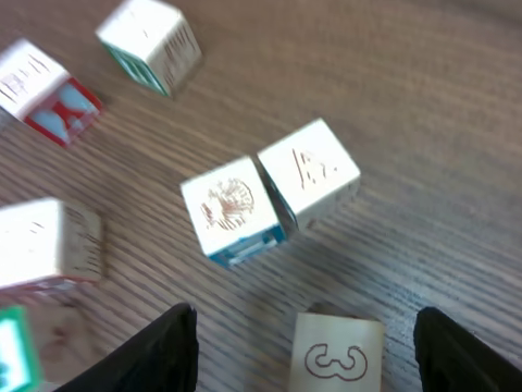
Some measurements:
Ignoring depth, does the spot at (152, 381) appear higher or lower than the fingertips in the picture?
Lower

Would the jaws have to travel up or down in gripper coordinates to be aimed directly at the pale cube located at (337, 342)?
Down

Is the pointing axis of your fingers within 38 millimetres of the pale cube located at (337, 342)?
Yes

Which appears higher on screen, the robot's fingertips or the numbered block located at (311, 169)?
The numbered block located at (311, 169)

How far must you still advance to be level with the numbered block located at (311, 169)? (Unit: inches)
2.3 inches

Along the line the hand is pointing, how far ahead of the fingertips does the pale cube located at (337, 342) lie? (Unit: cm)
1.4 centimetres

